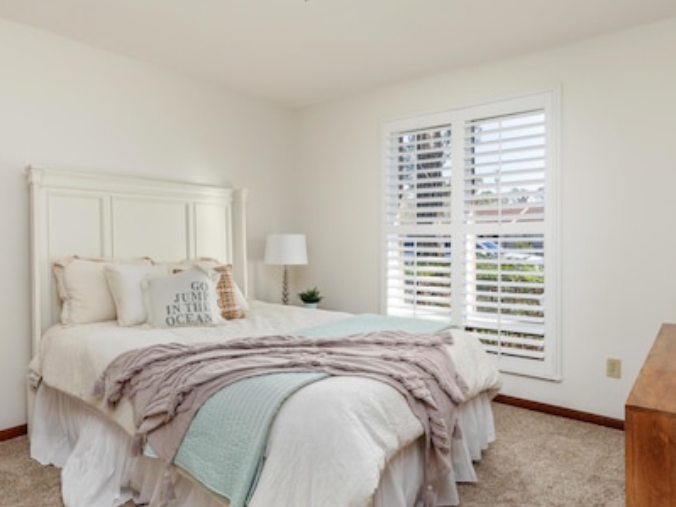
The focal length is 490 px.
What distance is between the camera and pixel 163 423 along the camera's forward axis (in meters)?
1.84

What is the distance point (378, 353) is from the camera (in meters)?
2.16

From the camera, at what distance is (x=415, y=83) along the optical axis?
4.01m

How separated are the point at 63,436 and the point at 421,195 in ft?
9.67

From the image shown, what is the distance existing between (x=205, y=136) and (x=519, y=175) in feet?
7.94

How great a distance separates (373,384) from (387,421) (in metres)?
0.14

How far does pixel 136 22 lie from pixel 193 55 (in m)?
0.55

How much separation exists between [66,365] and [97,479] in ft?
2.04

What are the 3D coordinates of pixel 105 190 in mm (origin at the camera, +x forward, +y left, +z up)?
(3240, 1560, 418)

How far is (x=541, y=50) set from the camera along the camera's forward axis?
3.43 m

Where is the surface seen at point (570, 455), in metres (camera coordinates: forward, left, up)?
(2.75, -1.26, -1.11)

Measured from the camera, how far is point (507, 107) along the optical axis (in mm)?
3543

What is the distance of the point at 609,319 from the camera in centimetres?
321

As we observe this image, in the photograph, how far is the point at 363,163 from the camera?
4.33 m

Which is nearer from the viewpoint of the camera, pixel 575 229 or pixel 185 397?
pixel 185 397

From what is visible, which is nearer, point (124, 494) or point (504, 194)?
point (124, 494)

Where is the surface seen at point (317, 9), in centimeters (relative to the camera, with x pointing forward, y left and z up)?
(280, 12, 137)

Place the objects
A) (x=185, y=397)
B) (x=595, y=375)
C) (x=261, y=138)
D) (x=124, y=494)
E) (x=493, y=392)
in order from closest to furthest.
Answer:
1. (x=185, y=397)
2. (x=124, y=494)
3. (x=493, y=392)
4. (x=595, y=375)
5. (x=261, y=138)

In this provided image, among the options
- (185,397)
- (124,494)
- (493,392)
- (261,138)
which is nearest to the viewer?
(185,397)

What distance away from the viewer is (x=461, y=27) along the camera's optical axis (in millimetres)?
3083

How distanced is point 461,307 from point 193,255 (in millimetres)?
2065

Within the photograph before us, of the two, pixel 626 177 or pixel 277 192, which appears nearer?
pixel 626 177

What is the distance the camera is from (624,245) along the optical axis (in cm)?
316
